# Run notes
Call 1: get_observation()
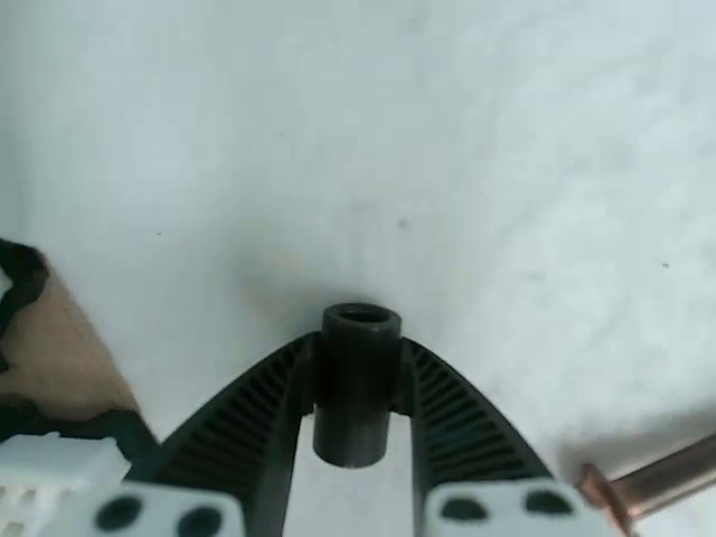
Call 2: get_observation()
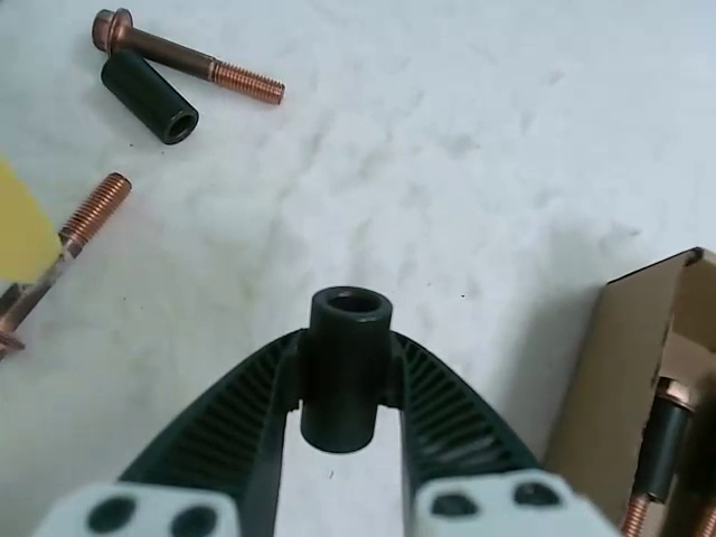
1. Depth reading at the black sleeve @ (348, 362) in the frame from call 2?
Approx. 12.0 centimetres.
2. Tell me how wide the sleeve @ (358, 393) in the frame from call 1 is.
Approx. 1.9 centimetres.
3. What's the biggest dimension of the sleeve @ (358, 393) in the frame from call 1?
Approx. 3.9 centimetres.
